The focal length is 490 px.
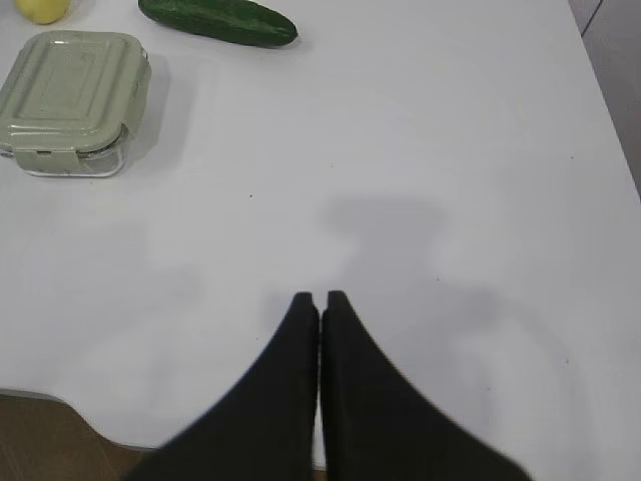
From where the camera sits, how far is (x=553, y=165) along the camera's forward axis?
0.47 metres

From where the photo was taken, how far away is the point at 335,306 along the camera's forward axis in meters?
0.11

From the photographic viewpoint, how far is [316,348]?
9.4 cm

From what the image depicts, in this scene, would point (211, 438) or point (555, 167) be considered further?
point (555, 167)

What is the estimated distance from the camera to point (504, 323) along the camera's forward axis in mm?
377

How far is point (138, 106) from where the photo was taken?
1.375 feet

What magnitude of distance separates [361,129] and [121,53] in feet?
0.73

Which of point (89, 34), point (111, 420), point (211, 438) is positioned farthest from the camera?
point (89, 34)

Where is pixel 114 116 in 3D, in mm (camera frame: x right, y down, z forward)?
(-164, -83, 390)

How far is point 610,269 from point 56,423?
43.3 cm

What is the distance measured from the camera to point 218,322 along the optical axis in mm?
361

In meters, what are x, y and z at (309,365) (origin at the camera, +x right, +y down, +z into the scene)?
(-0.002, 0.025, 0.086)

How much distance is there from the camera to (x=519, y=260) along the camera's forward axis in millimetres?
408

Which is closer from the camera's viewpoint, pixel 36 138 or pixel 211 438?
pixel 211 438

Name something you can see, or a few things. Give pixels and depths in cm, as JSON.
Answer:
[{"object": "lunch box", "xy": [70, 100], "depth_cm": 39.4}]

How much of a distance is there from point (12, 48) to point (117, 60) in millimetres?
164

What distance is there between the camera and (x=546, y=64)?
1.802ft

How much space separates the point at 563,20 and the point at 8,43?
619 mm
